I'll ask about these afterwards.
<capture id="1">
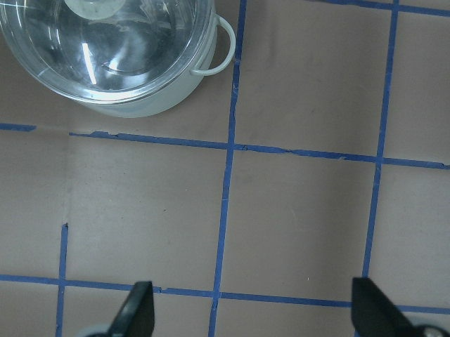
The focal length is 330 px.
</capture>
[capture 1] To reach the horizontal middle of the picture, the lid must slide right.
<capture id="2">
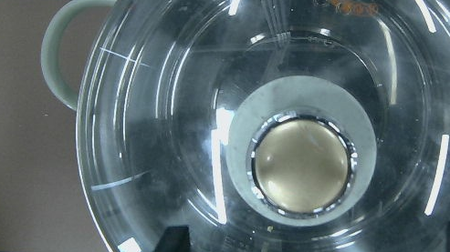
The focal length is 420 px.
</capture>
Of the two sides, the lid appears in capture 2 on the right.
